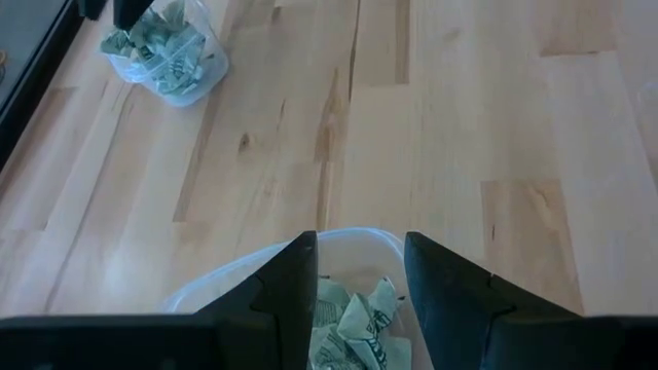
<question>Along the approach vector, what's the offset from the TCP to the round bin at column 360, row 252?
A) 3.9cm
B) 8.3cm</question>
<answer>B</answer>
<question>Which direction, up or down in its own view, must the hand go to point right at the round bin at column 360, row 252?
A) up
B) down</question>
<answer>B</answer>
